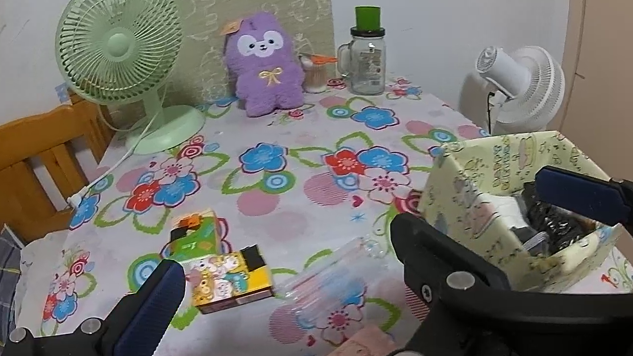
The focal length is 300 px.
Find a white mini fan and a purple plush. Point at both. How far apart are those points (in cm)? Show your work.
White mini fan: at (527, 78), depth ≈ 64.5 cm
Purple plush: at (258, 52), depth ≈ 53.5 cm
Offset in the image plane ≈ 71.2 cm
Depth offset = 64.5 - 53.5 = 11.0 cm
Distance = sqrt(offset in the image plane^2 + depth offset^2) = sqrt(71.2^2 + 11.0^2) = 72.0 cm
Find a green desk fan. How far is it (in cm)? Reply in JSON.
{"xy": [119, 37], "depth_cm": 33.1}
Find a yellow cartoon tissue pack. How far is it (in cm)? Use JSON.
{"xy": [220, 282], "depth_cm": 24.9}
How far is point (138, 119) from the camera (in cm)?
62.1
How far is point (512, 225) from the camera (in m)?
0.254
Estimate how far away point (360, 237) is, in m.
0.312
